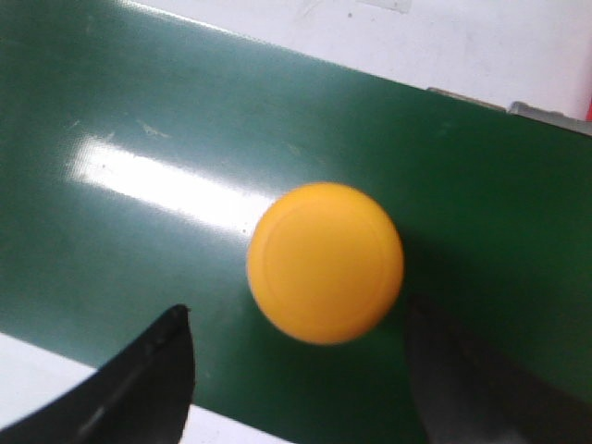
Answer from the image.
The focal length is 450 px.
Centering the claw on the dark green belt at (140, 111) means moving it 65 millimetres to the left and 44 millimetres up.
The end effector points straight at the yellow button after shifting 6 millimetres to the right and 20 millimetres up.
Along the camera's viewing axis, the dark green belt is 188 millimetres out.
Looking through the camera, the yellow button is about 112 millimetres away.
